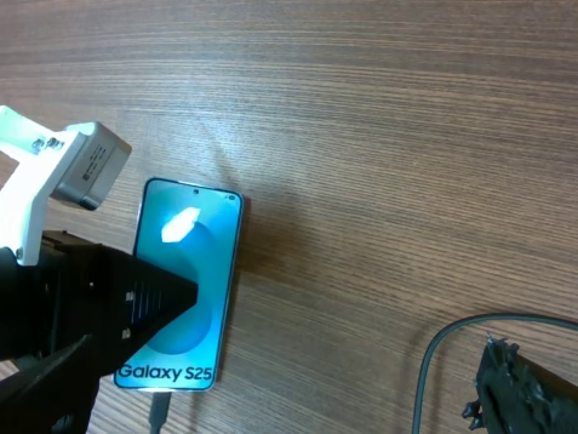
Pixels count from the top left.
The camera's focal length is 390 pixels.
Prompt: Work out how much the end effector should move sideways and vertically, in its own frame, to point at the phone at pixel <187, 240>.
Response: left: 7.0 centimeters, then down: 5.4 centimeters

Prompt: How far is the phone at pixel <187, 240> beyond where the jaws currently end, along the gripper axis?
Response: 16.3 centimeters

